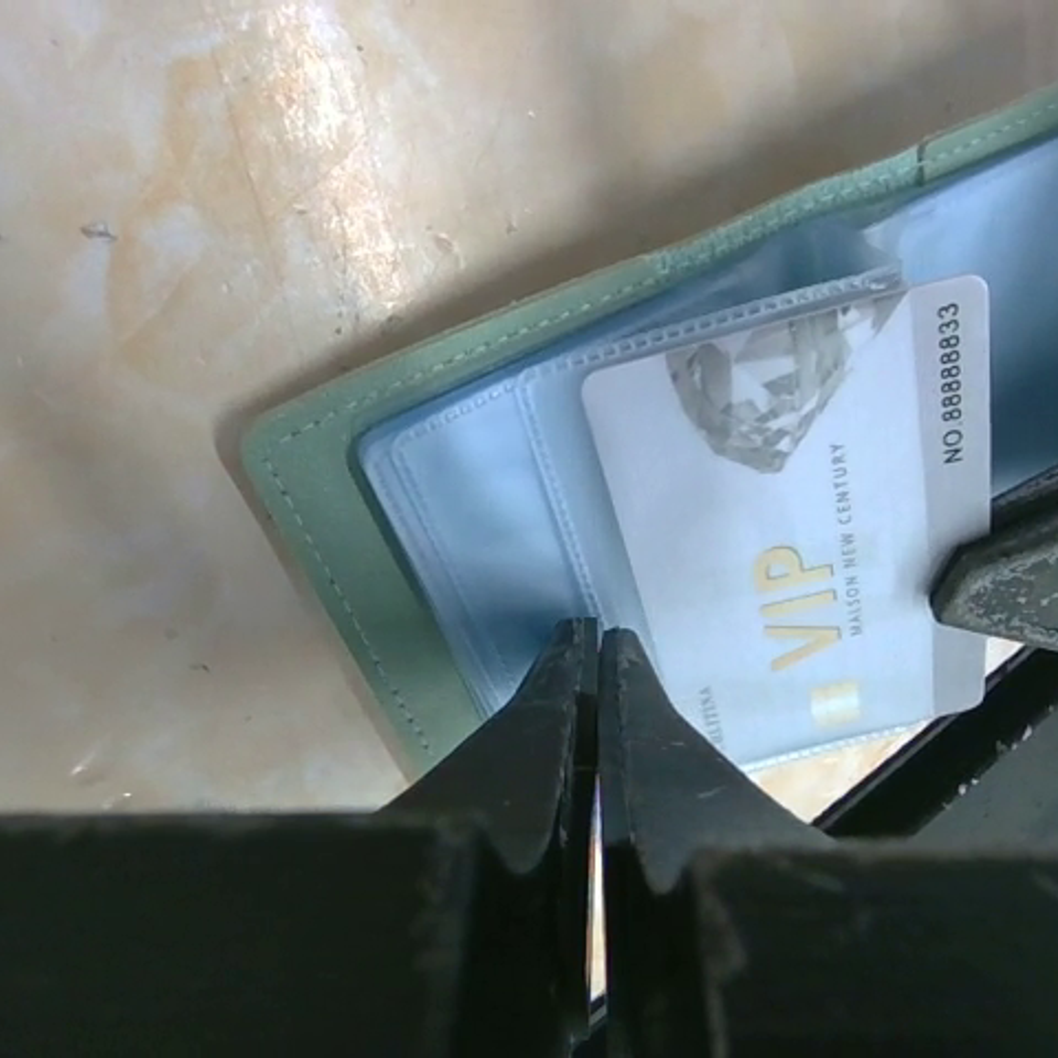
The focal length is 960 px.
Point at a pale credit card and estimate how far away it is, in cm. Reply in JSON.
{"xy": [787, 430], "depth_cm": 13.6}
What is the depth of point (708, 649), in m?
0.155
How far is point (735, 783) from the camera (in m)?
0.085
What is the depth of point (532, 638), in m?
0.145
